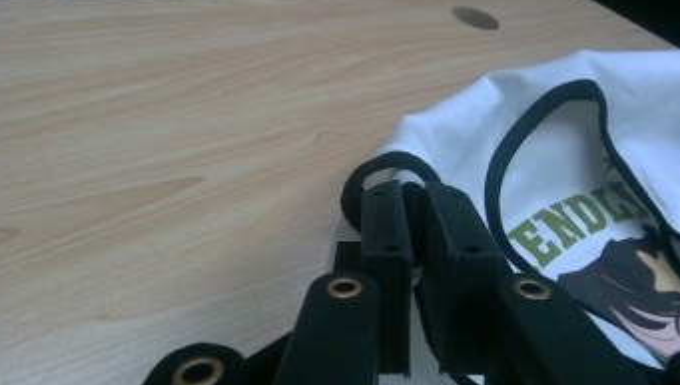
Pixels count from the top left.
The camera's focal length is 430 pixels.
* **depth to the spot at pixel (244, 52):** 29.4cm.
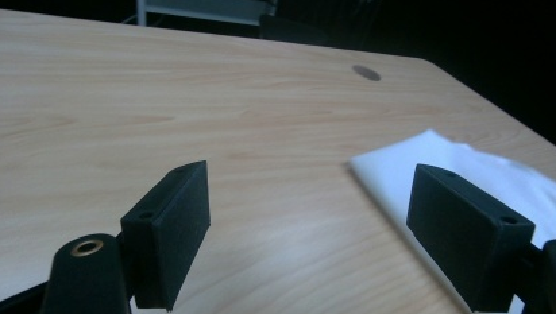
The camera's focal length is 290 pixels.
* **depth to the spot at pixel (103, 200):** 17.9cm.
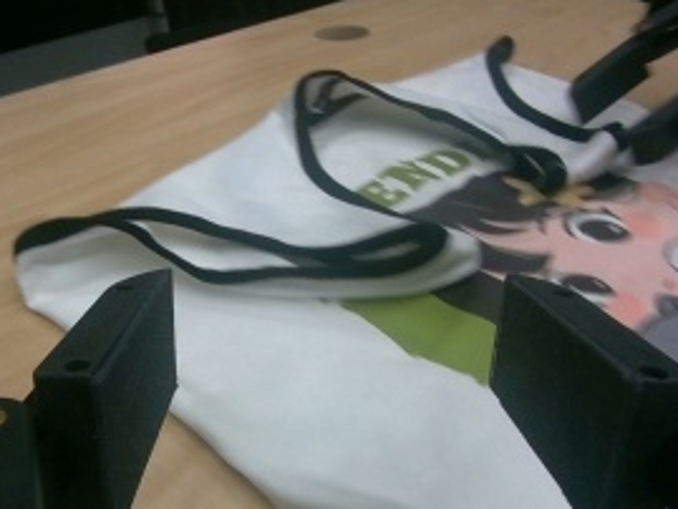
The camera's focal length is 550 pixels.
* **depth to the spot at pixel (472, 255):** 21.2cm.
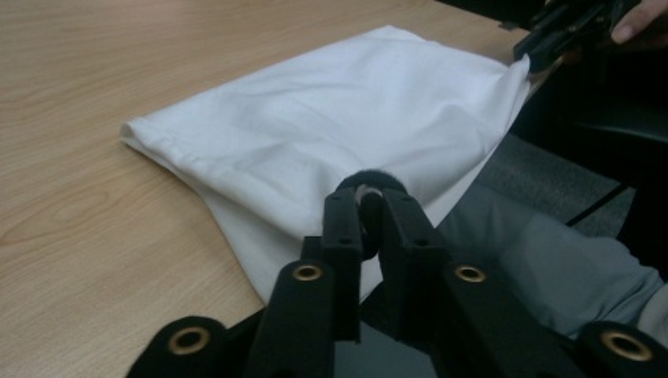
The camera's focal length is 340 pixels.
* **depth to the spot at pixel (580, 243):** 35.7cm.
